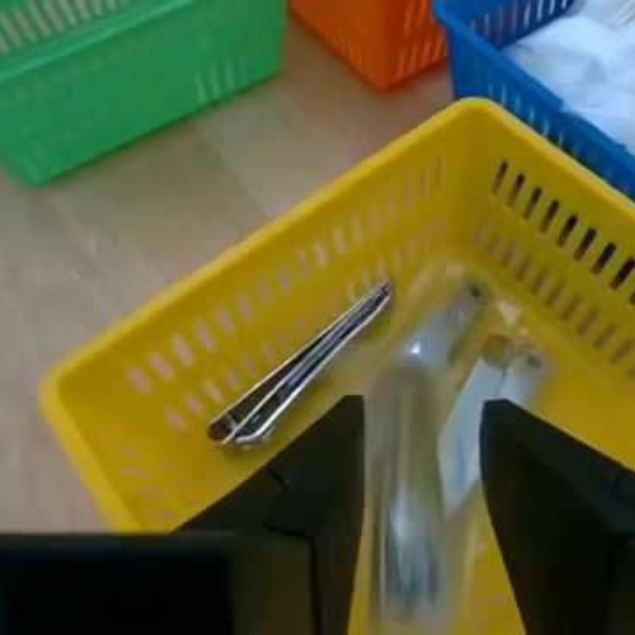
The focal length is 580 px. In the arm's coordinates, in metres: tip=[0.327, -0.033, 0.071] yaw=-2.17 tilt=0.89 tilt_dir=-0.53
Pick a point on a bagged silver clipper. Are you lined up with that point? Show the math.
Bagged silver clipper: at (418, 450)
Going straight down, the gripper lands at: (418, 501)
Gap right in the image ~ 0.001 m
Gap up in the image ~ 0.015 m
Image right, in the arm's axes = (cos(yaw), sin(yaw)) = (cos(-2.17), sin(-2.17)) = (-0.564, -0.826)
Image up, in the arm's axes = (-sin(yaw), cos(yaw)) = (0.826, -0.564)
Move = gap right * image right + gap up * image up = 0.001 * (-0.564, -0.826) + 0.015 * (0.826, -0.564) = (0.012, -0.009) m
Target = tip + move = (0.327, -0.033) + (0.012, -0.009) = (0.339, -0.042) m
Length of the move = sqrt(0.012**2 + (-0.009)**2) = 0.015 m
Lined up (within 0.02 m)? 0.015 < 0.02, so yes
